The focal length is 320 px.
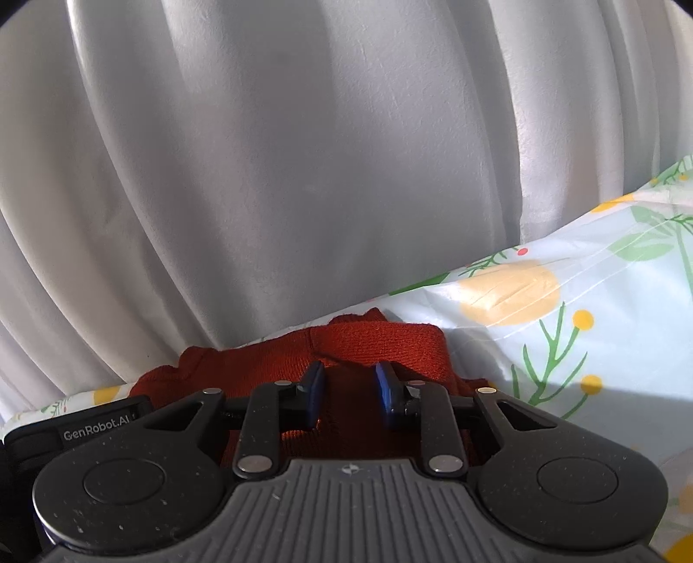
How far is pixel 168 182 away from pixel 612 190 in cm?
45.0

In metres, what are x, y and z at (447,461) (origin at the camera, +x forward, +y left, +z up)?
(0.057, -0.019, -0.033)

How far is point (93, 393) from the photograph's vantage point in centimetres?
34.2

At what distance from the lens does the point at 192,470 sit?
5.1cm

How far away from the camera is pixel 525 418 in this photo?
0.072m

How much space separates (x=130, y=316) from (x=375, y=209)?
0.971ft

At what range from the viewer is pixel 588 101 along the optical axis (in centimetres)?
20.0

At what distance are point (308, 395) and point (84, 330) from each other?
13.68 inches

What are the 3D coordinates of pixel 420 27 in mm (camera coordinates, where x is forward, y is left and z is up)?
(183, -54, 208)

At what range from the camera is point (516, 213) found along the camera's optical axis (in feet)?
0.939

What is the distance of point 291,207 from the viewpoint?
0.275 metres

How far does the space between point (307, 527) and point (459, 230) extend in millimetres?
295

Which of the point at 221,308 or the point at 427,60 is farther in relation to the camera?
the point at 221,308

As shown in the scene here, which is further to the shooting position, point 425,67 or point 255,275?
point 255,275

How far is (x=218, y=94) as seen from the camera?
20.6 centimetres

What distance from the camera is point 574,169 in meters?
0.245

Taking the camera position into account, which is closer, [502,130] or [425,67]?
[425,67]

